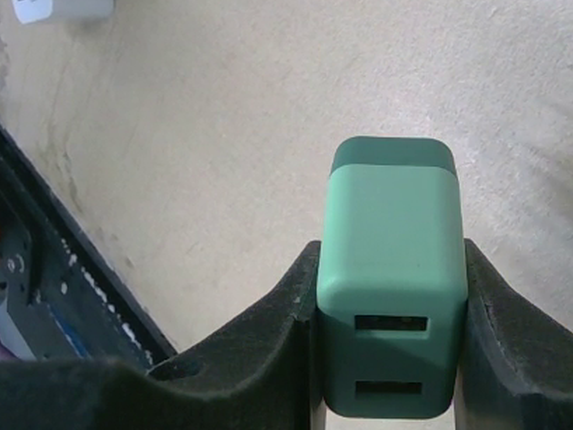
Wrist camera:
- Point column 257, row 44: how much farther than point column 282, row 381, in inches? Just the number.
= 6.8
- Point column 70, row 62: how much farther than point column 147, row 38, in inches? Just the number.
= 2.8
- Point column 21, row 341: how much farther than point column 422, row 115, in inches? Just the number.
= 13.9
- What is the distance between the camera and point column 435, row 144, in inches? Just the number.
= 5.0
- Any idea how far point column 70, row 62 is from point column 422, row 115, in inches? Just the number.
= 10.3
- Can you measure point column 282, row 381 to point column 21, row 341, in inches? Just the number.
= 20.5
